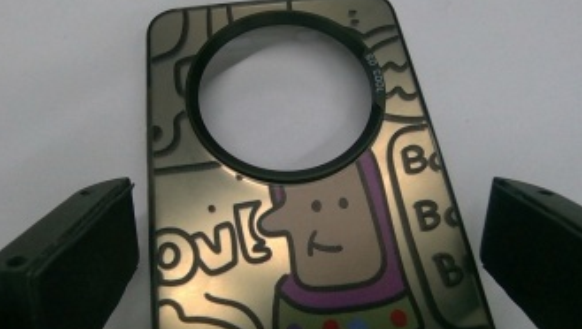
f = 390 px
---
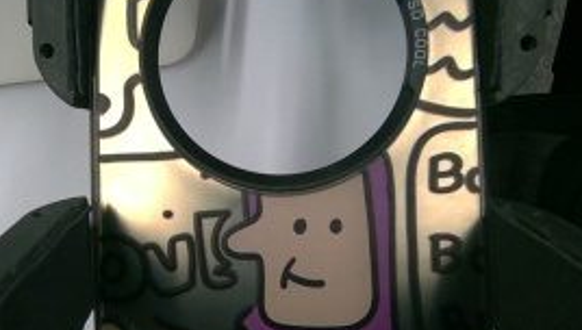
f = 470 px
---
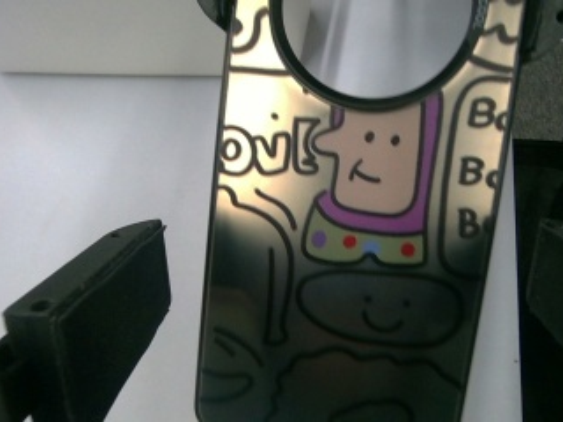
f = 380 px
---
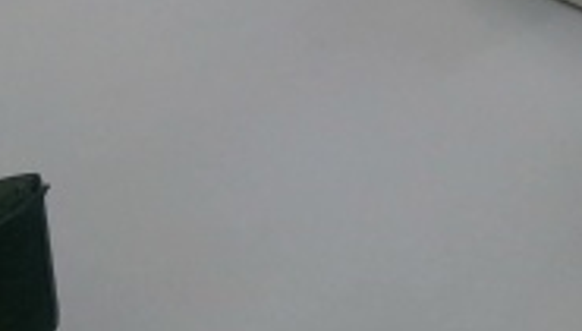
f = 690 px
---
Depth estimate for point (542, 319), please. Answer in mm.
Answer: 230 mm.
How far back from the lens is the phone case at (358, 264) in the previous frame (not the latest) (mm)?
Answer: 105 mm.
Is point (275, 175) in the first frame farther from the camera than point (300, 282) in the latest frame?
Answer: No.
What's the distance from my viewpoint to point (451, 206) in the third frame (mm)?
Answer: 99 mm.
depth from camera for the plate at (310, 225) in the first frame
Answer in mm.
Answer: 98 mm.
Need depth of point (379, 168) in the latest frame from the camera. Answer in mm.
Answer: 286 mm.
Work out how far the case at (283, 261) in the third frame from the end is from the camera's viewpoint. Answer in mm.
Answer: 87 mm.
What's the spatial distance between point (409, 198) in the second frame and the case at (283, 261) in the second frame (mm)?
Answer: 26 mm.
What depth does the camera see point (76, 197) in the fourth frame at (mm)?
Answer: 263 mm.
